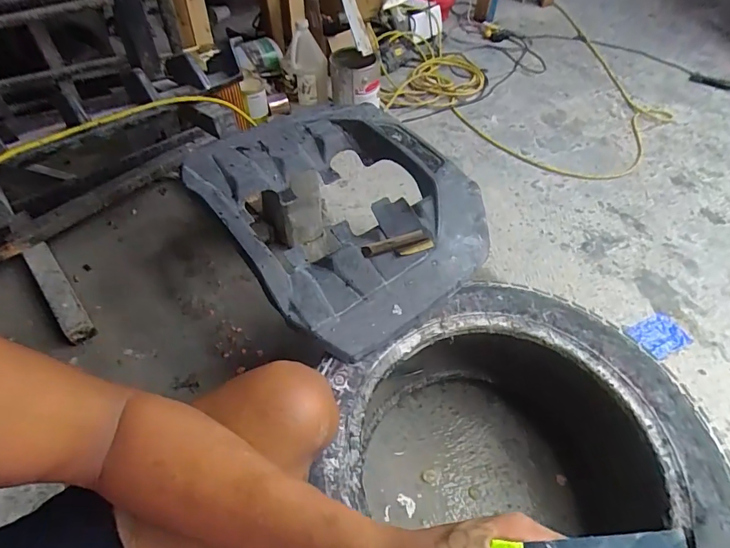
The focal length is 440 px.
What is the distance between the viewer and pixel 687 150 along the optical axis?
147.6 centimetres

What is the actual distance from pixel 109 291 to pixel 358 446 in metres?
0.755

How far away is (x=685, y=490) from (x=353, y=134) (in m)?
0.805

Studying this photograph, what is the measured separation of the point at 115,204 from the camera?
117.2 centimetres

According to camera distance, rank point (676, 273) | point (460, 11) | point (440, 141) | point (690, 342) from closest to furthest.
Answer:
point (690, 342), point (676, 273), point (440, 141), point (460, 11)

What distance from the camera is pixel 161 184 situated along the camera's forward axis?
51.58 inches

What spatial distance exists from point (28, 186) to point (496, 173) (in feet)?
4.266

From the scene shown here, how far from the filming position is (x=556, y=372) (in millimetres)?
809

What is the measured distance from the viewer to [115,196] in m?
1.160

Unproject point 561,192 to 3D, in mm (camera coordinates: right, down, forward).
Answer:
(586, -244, 1307)

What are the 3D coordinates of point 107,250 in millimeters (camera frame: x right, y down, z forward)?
(-651, -60, 1109)

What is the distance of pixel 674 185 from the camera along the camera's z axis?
1345 mm

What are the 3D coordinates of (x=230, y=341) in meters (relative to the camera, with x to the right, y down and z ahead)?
(-0.285, 0.144, 0.934)

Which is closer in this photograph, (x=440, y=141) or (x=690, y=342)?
(x=690, y=342)

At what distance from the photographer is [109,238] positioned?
3.697ft

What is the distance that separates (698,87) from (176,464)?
2.302 m

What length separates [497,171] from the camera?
53.91 inches

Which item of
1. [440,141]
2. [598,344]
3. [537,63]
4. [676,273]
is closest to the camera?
[598,344]

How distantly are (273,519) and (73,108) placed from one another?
3.187 feet

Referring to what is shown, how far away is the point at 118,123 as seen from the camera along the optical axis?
0.920 metres

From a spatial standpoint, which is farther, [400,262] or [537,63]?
[537,63]

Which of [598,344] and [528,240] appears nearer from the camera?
[598,344]

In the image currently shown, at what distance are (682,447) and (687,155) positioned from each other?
1.240 meters
